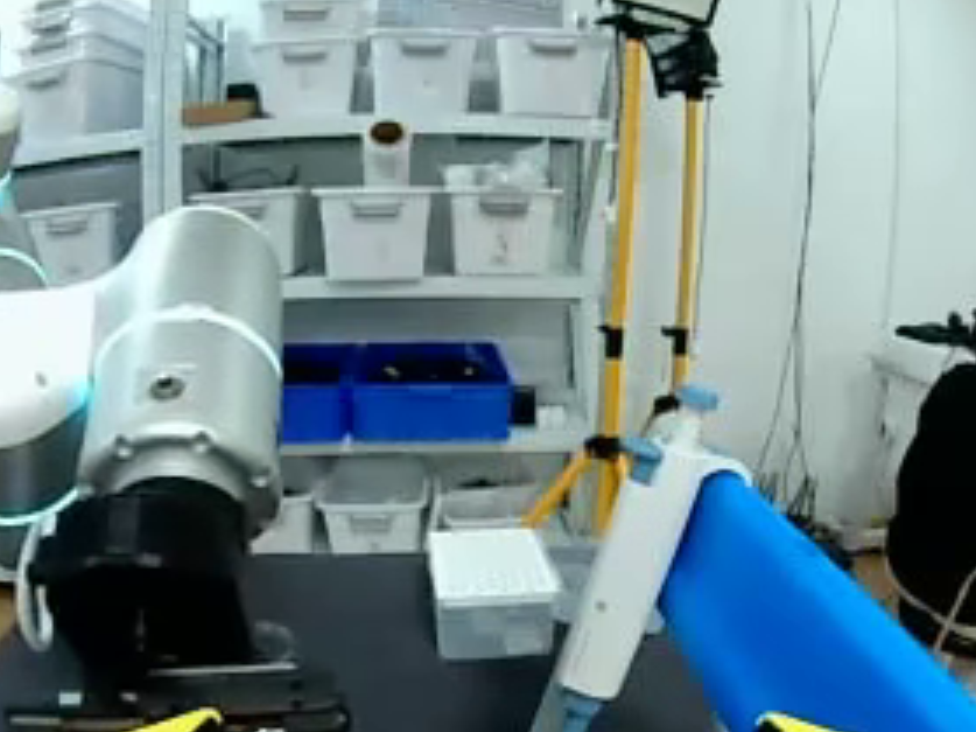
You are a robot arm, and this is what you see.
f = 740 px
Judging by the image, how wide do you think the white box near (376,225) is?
roughly 248mm
